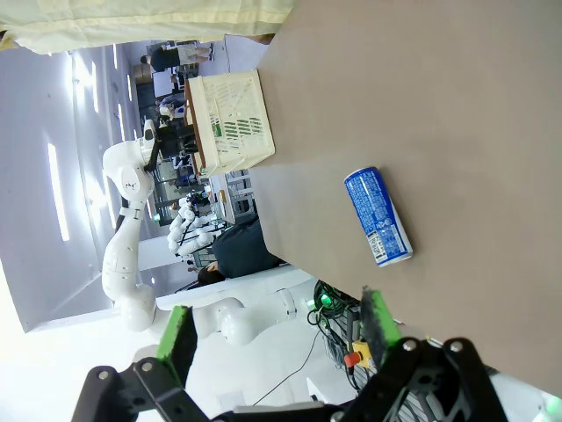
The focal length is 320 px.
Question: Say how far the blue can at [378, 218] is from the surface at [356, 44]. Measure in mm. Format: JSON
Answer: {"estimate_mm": 255}

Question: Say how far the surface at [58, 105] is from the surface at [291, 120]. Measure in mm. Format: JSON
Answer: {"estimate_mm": 3630}

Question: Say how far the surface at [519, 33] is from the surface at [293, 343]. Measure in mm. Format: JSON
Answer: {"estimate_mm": 2085}

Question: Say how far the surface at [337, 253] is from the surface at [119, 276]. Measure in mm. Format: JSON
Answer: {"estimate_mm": 659}

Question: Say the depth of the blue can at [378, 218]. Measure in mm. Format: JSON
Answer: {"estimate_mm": 402}

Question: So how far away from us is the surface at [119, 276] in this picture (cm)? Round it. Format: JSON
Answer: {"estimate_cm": 87}

